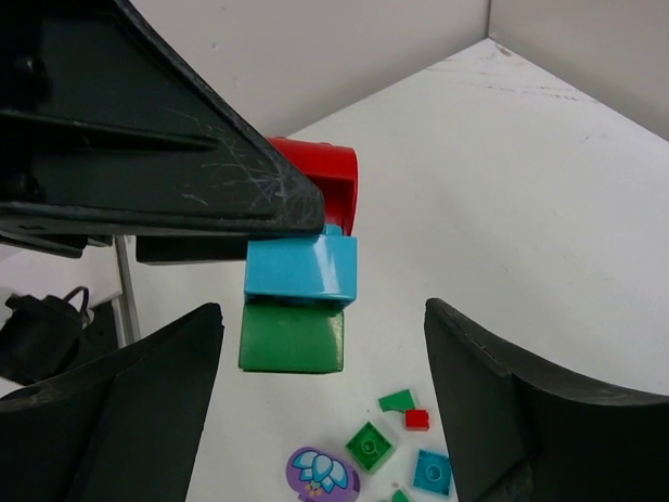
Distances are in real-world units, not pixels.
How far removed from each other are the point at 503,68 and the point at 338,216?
67.7 centimetres

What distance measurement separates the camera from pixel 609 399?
62 mm

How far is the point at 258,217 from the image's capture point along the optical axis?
11.7cm

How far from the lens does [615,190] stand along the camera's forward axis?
0.502 metres

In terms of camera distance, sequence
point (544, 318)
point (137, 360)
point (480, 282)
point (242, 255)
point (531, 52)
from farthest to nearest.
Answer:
1. point (531, 52)
2. point (480, 282)
3. point (544, 318)
4. point (242, 255)
5. point (137, 360)

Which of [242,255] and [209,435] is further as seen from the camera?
[209,435]

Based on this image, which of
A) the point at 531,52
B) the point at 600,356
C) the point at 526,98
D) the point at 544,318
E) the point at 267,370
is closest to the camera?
the point at 267,370

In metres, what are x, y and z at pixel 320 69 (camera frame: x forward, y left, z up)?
(0.699, 0.023, 0.295)

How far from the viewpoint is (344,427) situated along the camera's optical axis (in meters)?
0.419

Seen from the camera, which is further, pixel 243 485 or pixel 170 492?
pixel 243 485

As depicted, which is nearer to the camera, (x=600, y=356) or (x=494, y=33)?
(x=600, y=356)

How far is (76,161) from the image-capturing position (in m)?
0.109

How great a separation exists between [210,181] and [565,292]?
432 mm

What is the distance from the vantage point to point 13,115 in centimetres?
9.9

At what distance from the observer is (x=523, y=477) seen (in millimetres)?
71

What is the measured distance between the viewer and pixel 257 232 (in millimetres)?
118

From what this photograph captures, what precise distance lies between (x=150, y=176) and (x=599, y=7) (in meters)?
0.662

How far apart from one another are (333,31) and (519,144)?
33.2cm

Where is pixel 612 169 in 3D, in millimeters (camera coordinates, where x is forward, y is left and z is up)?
(522, -343, 101)

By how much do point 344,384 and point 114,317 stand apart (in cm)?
33.2

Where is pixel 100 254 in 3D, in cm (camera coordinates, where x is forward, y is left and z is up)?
(64.9, 35.5, -0.5)

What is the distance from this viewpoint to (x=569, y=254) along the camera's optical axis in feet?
1.535

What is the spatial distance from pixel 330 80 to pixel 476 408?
70.5cm
